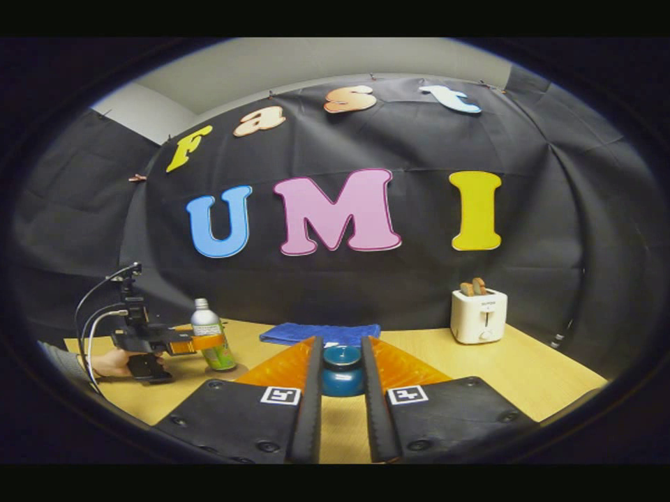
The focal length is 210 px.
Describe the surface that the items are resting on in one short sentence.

The items are resting on a light wooden table.

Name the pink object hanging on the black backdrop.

a letter M

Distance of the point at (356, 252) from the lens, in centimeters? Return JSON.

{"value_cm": 61.6}

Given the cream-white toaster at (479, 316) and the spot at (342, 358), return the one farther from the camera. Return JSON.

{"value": "cream-white toaster"}

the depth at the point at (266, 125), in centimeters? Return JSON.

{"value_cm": 64.5}

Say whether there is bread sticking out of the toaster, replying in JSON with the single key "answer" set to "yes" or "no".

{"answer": "yes"}

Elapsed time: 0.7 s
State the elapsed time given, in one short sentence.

The elapsed time is 0.7 s.

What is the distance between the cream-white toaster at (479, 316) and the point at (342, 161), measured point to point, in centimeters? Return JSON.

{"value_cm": 59.9}

